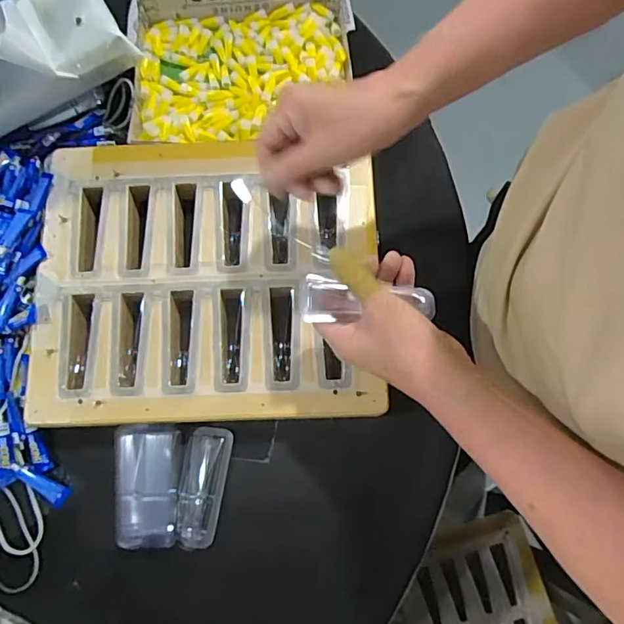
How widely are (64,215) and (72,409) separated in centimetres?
19.9

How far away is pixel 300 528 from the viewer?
0.479m

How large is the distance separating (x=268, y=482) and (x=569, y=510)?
0.274 meters

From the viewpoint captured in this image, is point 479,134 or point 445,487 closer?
point 445,487

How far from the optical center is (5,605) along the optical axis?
0.445 m

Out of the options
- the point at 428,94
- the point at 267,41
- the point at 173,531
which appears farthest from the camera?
the point at 267,41

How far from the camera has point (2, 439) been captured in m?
0.480

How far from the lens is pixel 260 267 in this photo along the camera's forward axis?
1.653 feet

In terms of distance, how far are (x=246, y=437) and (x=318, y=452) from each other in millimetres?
73

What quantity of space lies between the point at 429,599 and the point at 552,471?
583mm

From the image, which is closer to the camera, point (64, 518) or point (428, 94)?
point (428, 94)

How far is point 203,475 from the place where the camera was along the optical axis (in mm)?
482

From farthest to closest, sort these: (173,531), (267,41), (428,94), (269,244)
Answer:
(267,41), (269,244), (173,531), (428,94)

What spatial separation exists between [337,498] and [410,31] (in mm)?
1382

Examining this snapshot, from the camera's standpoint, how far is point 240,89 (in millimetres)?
589

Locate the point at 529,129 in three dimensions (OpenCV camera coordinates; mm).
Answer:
(279, -234, 646)

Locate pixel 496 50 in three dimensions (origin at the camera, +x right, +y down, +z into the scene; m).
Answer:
(0.129, -0.182, 0.350)

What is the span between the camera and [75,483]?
0.479 m

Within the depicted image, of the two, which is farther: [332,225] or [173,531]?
[332,225]

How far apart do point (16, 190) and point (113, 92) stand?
6.21 inches

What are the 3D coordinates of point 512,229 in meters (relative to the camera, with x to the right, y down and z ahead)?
(0.149, -0.061, 0.374)

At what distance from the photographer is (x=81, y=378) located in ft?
1.555

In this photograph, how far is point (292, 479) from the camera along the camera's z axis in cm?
49.1
